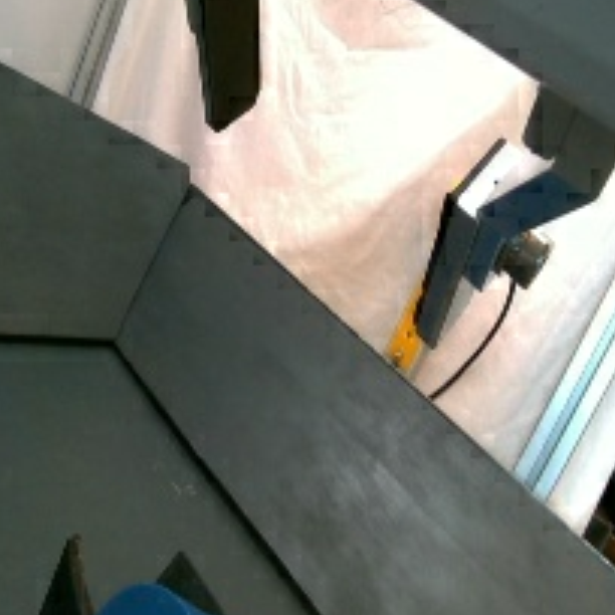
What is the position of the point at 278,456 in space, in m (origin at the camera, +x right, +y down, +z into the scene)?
(-0.029, 0.110, 0.469)

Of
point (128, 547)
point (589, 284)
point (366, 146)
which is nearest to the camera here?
point (128, 547)

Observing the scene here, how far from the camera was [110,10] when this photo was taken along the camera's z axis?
90.3 cm

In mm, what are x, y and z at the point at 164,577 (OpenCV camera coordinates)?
(-93, 132, 306)

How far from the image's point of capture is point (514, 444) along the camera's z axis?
553mm

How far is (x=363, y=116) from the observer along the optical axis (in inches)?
26.05

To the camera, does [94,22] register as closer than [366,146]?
No

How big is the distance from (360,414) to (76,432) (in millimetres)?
270

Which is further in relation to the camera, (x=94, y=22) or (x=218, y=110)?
(x=94, y=22)

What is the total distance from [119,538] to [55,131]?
337 mm

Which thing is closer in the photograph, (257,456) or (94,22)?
(257,456)

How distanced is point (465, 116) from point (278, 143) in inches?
10.64

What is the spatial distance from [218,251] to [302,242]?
124 millimetres

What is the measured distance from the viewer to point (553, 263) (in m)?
0.548

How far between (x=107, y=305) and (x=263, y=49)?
1.348 ft

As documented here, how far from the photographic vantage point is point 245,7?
0.427 ft

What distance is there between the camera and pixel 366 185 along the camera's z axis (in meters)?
0.643

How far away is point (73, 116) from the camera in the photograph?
0.518 m

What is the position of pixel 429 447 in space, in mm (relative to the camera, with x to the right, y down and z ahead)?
(122, 105, 478)

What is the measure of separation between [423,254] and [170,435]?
13.83 inches

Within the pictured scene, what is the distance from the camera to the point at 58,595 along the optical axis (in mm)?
217

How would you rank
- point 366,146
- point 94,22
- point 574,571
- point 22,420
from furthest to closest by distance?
point 94,22 > point 366,146 > point 574,571 > point 22,420

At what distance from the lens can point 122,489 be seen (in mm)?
384
